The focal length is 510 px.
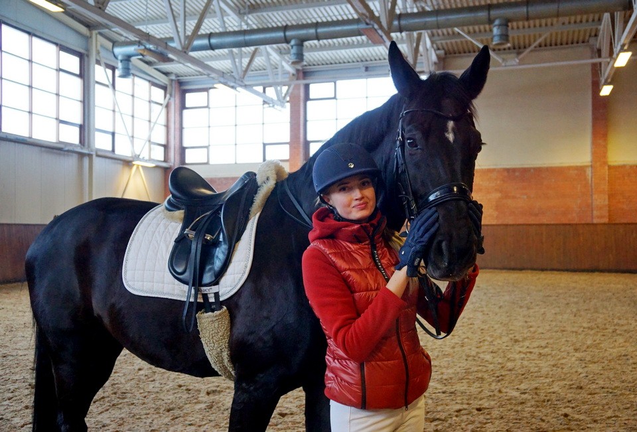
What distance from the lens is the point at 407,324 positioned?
58.1 inches

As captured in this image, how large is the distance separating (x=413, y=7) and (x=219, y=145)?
8.40 meters

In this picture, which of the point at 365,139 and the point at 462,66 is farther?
the point at 462,66

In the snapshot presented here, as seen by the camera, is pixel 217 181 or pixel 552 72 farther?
pixel 217 181

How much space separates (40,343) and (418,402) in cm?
186

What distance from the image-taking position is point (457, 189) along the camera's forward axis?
4.71 feet

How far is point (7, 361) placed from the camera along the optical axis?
4.62 m

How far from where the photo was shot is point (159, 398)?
12.3 feet

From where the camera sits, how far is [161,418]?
3.33 m

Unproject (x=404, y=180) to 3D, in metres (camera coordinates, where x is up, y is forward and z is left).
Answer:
(0.11, 1.58, -0.27)

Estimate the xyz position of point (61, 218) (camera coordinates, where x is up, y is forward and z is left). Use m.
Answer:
(-0.01, 2.47, 1.24)

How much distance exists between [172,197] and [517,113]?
1394 cm

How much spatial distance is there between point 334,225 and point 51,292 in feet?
4.98

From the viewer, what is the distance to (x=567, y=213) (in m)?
14.0

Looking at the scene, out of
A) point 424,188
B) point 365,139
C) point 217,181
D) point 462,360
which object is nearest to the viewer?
point 424,188

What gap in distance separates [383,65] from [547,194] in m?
6.14

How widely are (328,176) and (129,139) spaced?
15.3m

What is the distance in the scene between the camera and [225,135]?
17.3 m

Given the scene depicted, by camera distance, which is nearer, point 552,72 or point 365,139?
point 365,139

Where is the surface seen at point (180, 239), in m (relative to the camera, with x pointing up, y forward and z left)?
(-0.09, 2.03, 0.55)

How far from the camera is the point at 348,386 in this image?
1.44m

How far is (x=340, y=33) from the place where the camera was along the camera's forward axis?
9.68 m

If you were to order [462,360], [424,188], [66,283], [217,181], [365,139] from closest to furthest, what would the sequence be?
[424,188], [365,139], [66,283], [462,360], [217,181]
